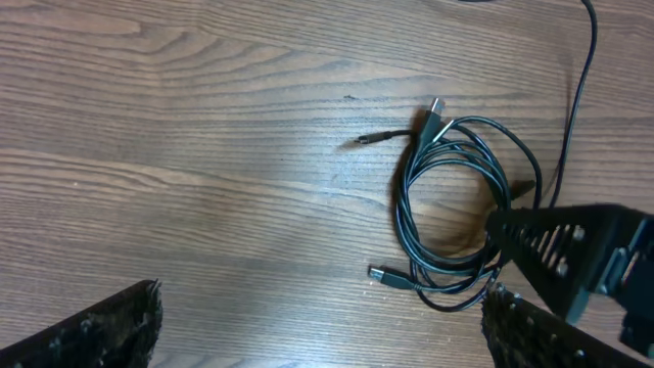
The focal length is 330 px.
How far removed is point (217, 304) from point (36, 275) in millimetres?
151

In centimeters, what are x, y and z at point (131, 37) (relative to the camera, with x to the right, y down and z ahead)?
(-17.1, -12.8, 28.5)

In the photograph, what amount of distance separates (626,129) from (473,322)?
26.0 centimetres

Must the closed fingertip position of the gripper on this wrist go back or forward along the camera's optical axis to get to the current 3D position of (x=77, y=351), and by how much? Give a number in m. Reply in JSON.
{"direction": "back", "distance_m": 0.031}

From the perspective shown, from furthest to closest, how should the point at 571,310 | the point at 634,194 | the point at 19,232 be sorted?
1. the point at 634,194
2. the point at 19,232
3. the point at 571,310

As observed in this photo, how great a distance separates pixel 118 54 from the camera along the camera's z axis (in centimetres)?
28.4

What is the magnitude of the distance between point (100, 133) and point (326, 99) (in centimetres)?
19.8

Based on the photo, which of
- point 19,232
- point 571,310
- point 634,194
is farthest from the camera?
point 634,194

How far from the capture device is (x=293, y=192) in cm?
30.4

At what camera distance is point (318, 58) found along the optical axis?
1.002 feet

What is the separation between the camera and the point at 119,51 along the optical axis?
0.284m

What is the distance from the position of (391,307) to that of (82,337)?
0.288 m

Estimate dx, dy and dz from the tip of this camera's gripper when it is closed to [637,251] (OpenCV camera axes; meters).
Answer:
(0.154, 0.000, 0.068)

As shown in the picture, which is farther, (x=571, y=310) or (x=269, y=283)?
(x=269, y=283)

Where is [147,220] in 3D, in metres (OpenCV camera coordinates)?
(-0.157, 0.031, 0.288)

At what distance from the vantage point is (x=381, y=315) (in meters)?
0.315

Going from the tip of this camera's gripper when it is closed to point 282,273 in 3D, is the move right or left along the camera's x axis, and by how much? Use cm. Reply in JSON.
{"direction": "left", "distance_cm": 4.1}

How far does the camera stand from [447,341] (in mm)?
324

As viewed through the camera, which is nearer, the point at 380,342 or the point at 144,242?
the point at 144,242

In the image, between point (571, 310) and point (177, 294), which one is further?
point (177, 294)

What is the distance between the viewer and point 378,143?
313 millimetres

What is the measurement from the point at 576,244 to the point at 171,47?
1.089 ft

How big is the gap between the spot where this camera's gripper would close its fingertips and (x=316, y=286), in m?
0.221

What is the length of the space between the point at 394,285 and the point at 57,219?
0.302 m

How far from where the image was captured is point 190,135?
292 millimetres

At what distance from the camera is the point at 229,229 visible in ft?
0.974

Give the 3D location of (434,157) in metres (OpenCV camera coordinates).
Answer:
(0.102, -0.026, 0.319)
